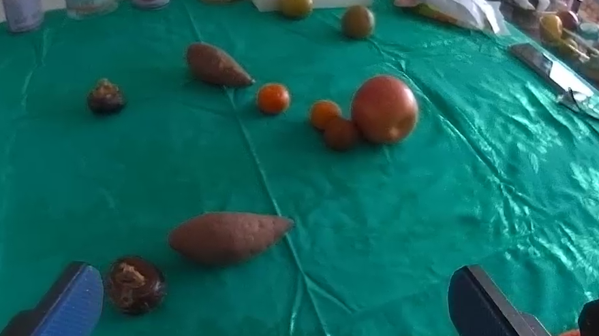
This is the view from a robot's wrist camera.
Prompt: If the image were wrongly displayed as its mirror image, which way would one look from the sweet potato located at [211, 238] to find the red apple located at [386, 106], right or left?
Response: Left

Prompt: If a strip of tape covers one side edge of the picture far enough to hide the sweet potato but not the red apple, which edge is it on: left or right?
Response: Left

